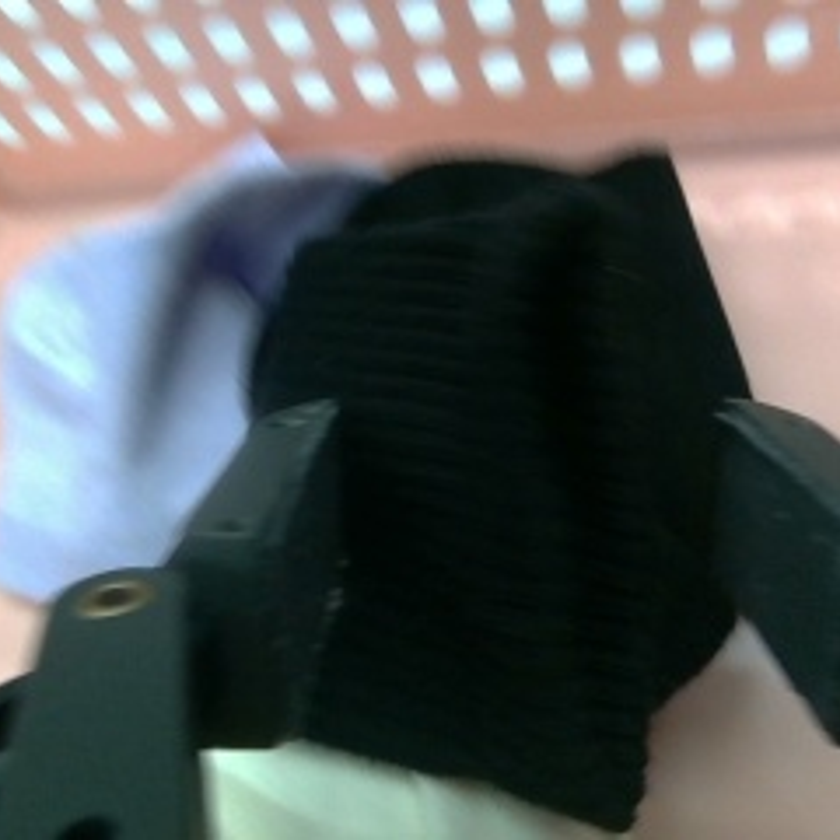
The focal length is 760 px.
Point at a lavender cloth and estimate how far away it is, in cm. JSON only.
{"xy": [138, 306], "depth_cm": 13.4}
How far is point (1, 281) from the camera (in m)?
0.204
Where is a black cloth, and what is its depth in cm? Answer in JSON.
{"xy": [502, 320], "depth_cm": 8.9}
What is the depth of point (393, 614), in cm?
9.7
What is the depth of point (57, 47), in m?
0.175
